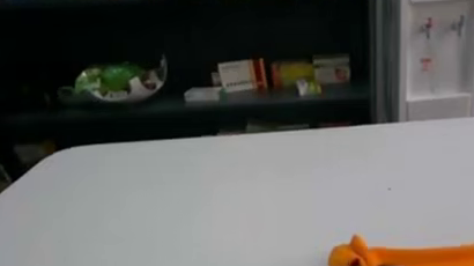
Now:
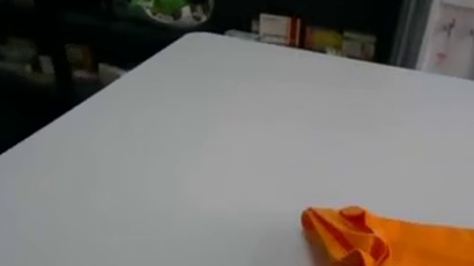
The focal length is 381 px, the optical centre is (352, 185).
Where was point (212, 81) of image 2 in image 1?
[41, 256]
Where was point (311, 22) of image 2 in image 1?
[276, 58]
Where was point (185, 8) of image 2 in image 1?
[133, 80]
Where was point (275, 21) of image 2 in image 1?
[236, 68]
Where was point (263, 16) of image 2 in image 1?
[221, 66]
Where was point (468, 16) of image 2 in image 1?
[445, 10]
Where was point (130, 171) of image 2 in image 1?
out of view
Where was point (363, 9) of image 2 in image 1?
[328, 30]
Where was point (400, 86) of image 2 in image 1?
[369, 163]
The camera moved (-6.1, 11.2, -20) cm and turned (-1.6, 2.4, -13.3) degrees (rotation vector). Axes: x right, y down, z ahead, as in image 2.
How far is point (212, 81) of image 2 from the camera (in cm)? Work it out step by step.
In image 1: (41, 256)
Lens distortion: small
Corrected for the turn = (41, 256) rotated by (1.6, -2.4, 13.3) degrees = (7, 170)
Disparity in x = 7 − 212 = -205 px
Pixels from centre = 7 − 352 = -345 px
Depth = (focal length × move right − pixels from centre × move ahead) ÷ disparity = (381 × (-6.1) − (-345) × (-20)) ÷ (-205) = (-2324.1 − 6900) ÷ (-205) = -9224.1 ÷ (-205) = 45.0 cm
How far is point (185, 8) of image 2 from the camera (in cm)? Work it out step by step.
In image 1: (133, 80)
Lens distortion: small
Corrected for the turn = (133, 80) rotated by (1.6, -2.4, 13.3) degrees = (142, 15)
Disparity in x = 142 − 185 = -43 px
Pixels from centre = 142 − 352 = -210 px
Depth = (focal length × move right − pixels from centre × move ahead) ÷ disparity = (381 × (-6.1) − (-210) × (-20)) ÷ (-43) = (-2324.1 − 4200) ÷ (-43) = -6524.1 ÷ (-43) = 151.7 cm
